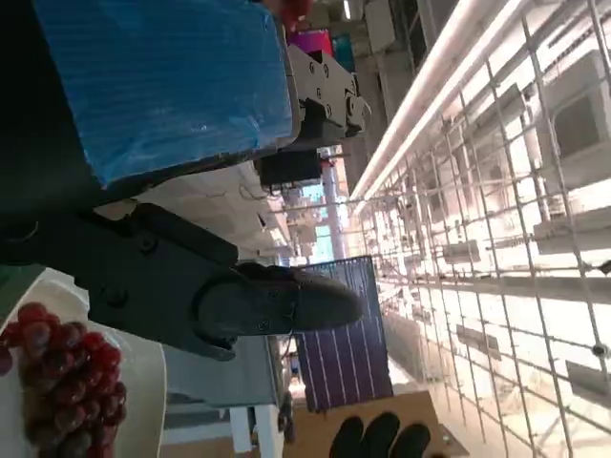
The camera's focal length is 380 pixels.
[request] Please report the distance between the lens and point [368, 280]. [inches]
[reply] Somewhere near 58.2 in.
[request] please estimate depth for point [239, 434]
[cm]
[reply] Roughly 122.5 cm.
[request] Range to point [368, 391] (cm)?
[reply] Roughly 143.7 cm from the viewpoint.
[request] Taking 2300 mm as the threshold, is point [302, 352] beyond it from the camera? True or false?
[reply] false
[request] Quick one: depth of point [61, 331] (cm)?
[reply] The depth is 27.9 cm.
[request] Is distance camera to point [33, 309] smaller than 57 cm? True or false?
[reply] true
